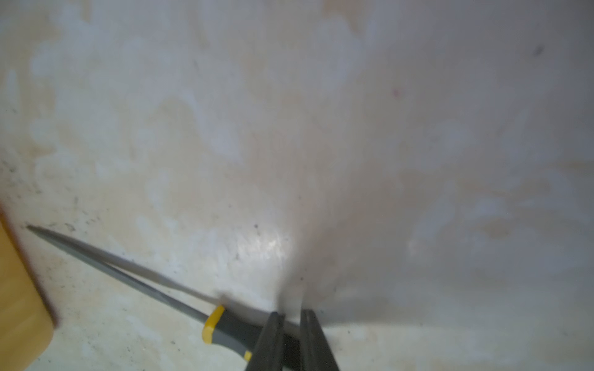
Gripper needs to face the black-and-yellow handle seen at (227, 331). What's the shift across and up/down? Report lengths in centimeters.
Left by 3.1 cm; down by 1.0 cm.
